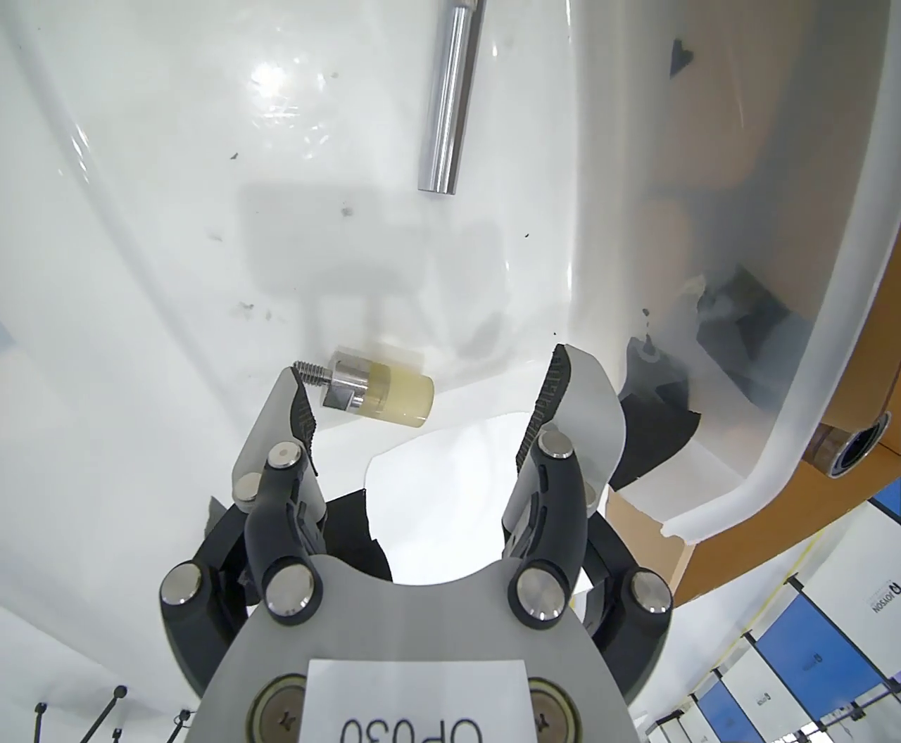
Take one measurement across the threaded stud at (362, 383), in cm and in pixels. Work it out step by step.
Actual size ≈ 2.4 cm
Edges: (356, 413), (369, 358)
Apparent size = √((369 - 356)² + (413 - 358)²) = 57 px
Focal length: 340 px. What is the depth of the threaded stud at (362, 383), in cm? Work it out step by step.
Distance = focal length × actual size / apparent size = 340 × 2.4 / 57 = 14.3 cm
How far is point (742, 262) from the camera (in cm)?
8.6
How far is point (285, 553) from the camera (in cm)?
6.4
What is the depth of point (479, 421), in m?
0.188
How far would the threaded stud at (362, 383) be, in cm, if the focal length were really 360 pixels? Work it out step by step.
Distance = focal length × actual size / apparent size = 360 × 2.4 / 57 = 15.2 cm
